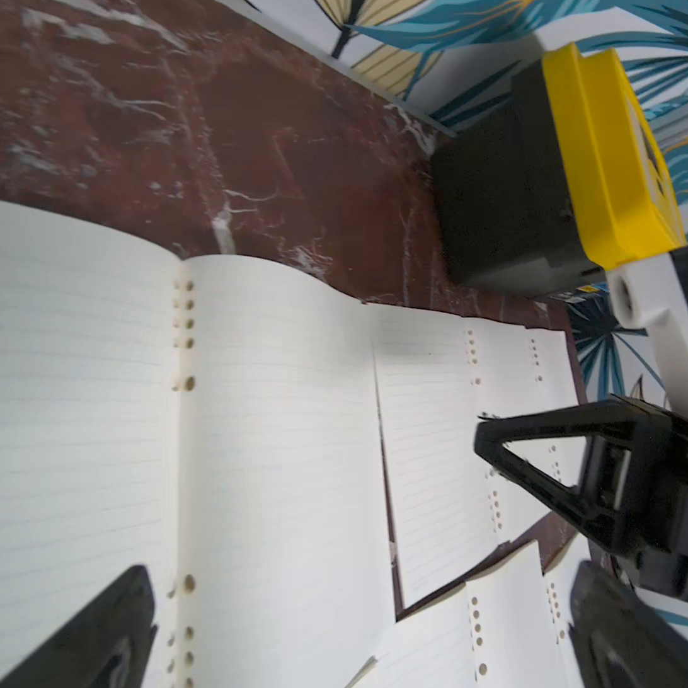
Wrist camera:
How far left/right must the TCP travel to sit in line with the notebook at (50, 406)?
0.128 meters to the left
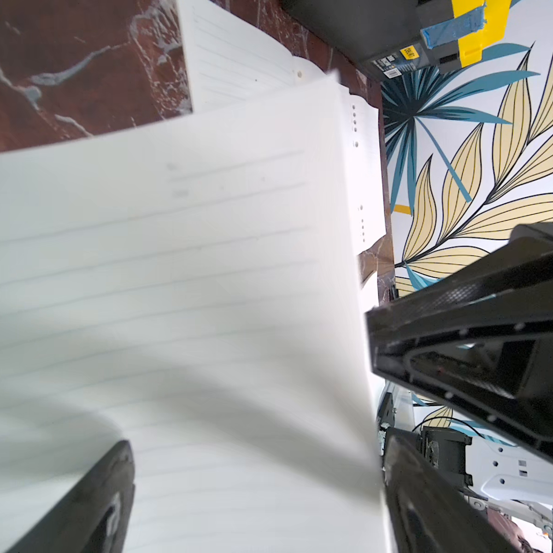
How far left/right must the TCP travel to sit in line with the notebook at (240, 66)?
0.014 meters to the left
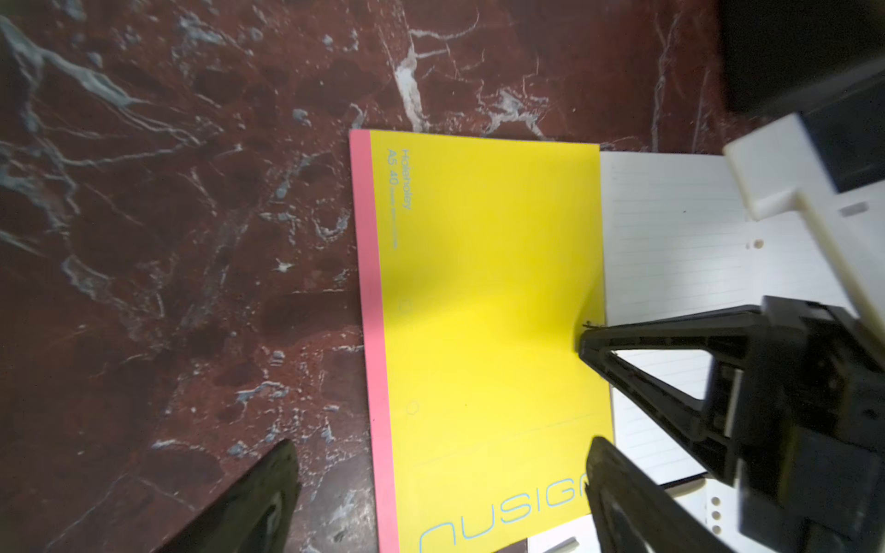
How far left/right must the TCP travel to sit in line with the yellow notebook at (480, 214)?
0.022 meters to the right
